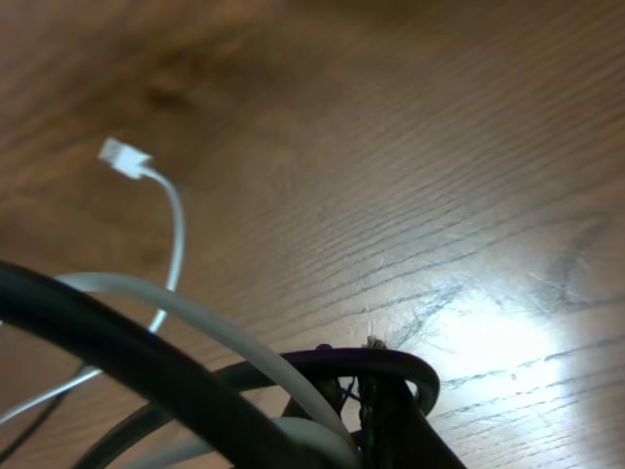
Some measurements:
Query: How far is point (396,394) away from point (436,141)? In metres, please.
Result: 0.182 m
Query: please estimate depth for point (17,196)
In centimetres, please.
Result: 31.4 cm
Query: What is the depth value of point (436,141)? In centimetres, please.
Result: 22.5 cm
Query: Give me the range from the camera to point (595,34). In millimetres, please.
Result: 191 mm
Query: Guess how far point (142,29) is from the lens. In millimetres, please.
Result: 254 mm
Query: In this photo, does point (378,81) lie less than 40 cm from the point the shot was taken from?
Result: Yes
